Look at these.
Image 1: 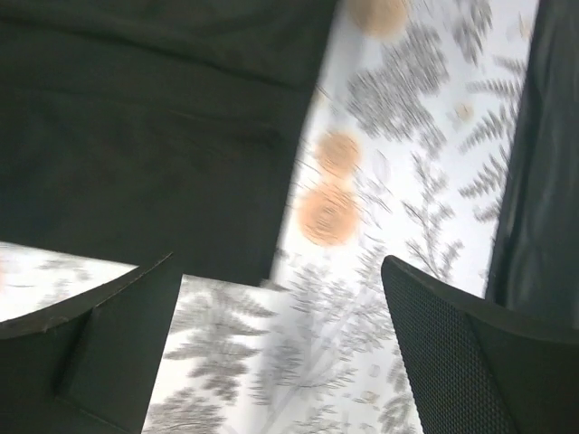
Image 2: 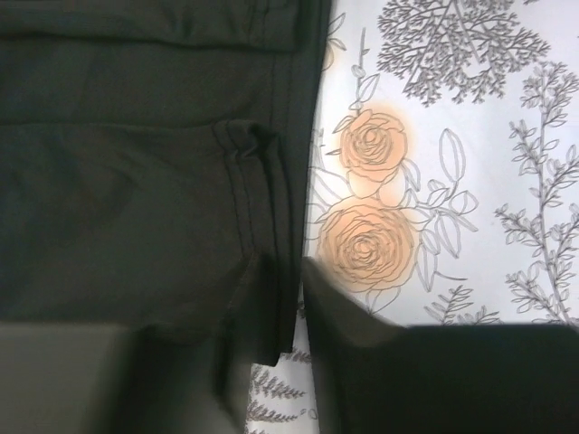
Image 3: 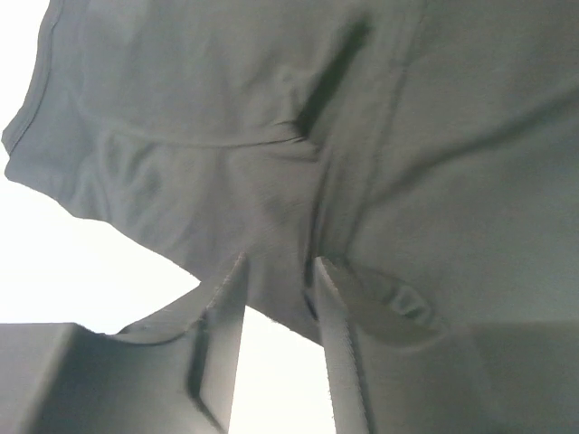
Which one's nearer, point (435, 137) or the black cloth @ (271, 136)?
point (435, 137)

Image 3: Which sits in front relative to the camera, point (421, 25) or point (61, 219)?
point (421, 25)

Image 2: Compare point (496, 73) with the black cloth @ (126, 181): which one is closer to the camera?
point (496, 73)

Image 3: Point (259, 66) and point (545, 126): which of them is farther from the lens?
point (259, 66)

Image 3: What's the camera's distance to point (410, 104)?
0.165 m

